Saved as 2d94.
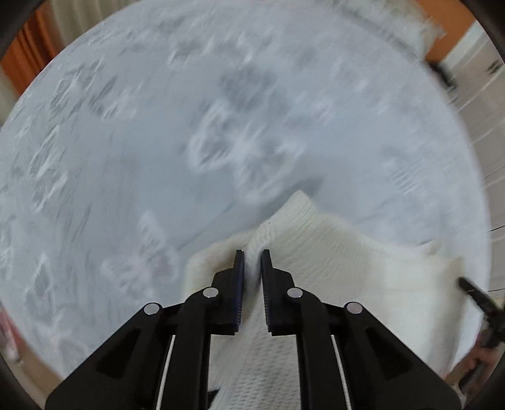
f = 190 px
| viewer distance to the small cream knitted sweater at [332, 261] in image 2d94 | 0.16m |
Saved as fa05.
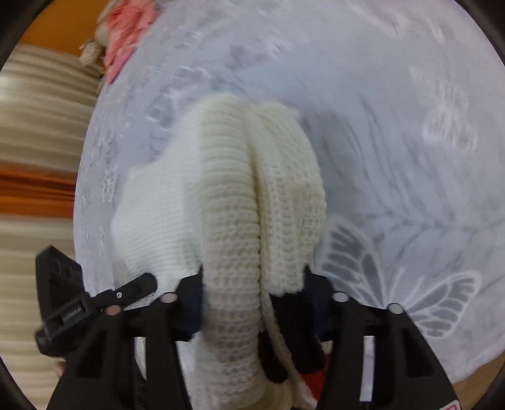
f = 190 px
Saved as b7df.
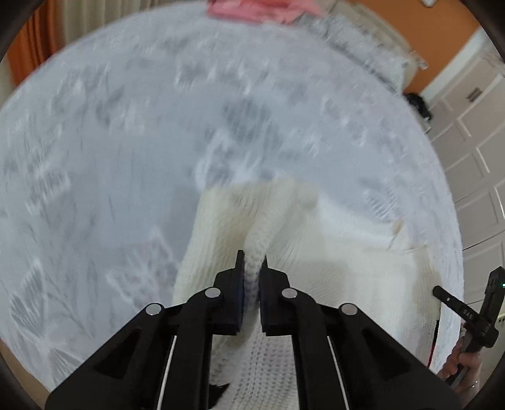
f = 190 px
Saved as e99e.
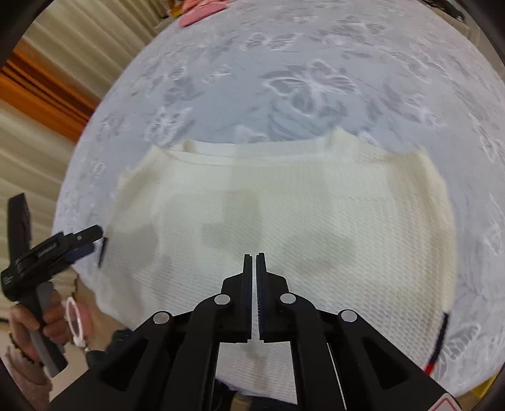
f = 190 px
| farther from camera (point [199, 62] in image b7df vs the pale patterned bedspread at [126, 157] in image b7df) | point [199, 62] in image b7df |
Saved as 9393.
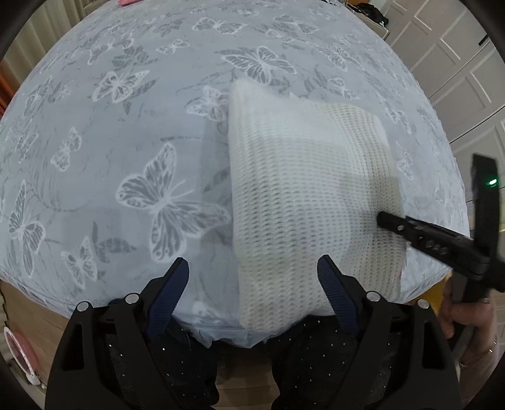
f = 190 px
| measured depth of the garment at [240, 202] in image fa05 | 0.10m |
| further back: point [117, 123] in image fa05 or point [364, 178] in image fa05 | point [117, 123] in image fa05 |
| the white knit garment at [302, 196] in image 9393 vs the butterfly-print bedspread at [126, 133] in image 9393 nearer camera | the white knit garment |
